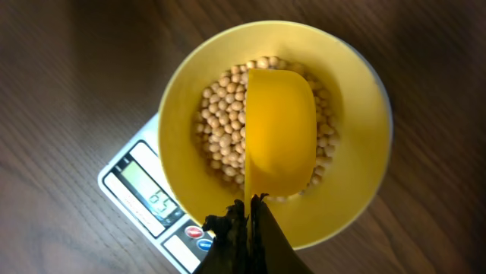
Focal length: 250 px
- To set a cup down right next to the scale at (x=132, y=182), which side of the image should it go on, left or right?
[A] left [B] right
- A
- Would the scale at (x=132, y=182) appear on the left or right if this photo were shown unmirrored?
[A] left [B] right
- A
